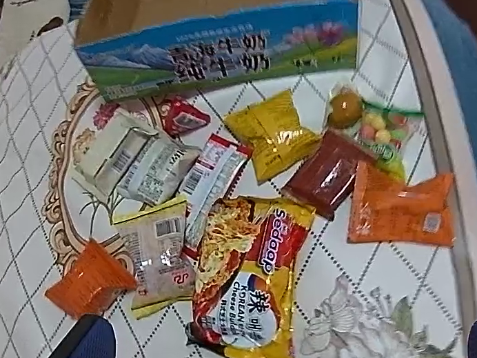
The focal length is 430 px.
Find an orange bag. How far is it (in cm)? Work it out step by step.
Position in the image: (388, 210)
Endpoints: (353, 202), (447, 205)
Size in the image = sqrt((447 - 353)**2 + (205 - 202)**2) = 94 px
True size ~ 9.8 cm
Depth = focal length * true size / size in the image = 430 * 9.8 / 94 = 44.8 cm
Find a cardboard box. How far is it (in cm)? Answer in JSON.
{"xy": [139, 43], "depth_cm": 42.3}
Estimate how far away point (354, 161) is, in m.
0.441
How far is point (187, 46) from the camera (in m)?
0.439
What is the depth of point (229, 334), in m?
0.396
